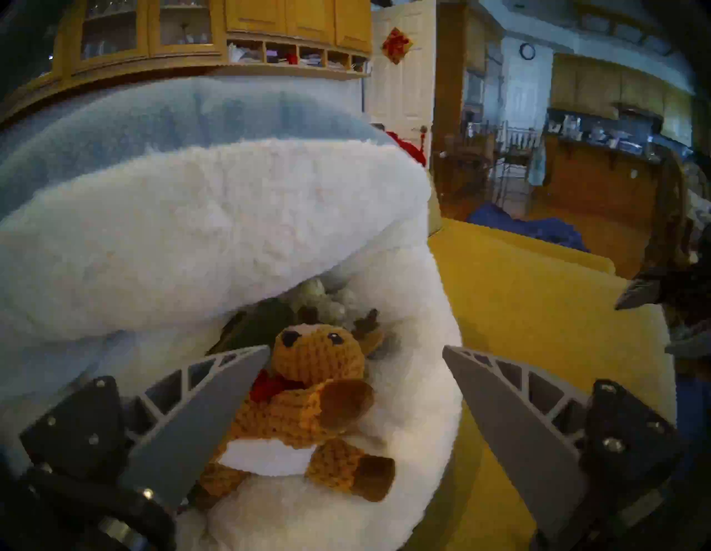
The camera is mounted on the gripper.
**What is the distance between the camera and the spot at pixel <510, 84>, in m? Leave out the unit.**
3.77

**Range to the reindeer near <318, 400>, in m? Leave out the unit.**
0.15

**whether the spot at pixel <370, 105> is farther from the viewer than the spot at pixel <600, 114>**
No

